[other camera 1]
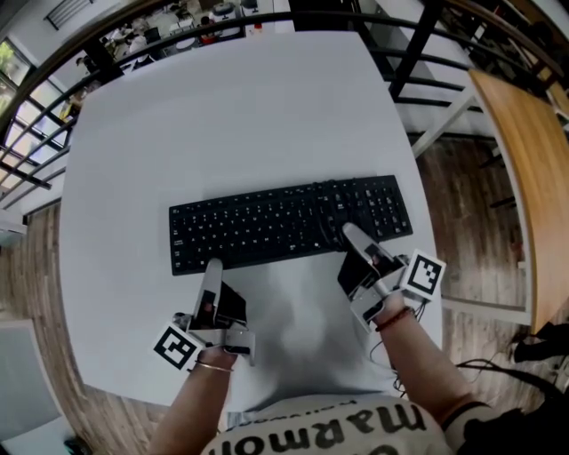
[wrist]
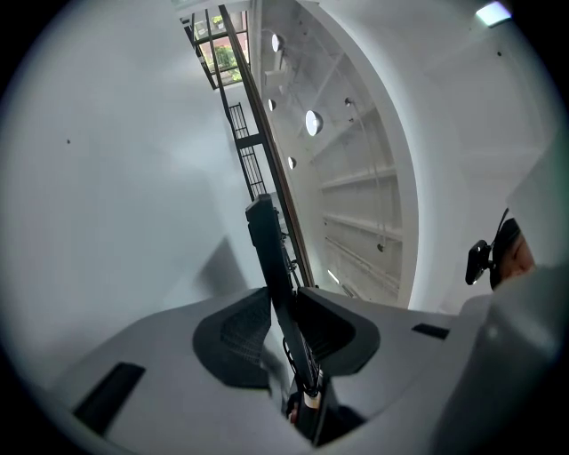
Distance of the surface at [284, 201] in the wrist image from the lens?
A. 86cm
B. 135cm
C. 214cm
A

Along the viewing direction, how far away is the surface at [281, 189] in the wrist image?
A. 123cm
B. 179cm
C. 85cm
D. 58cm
C

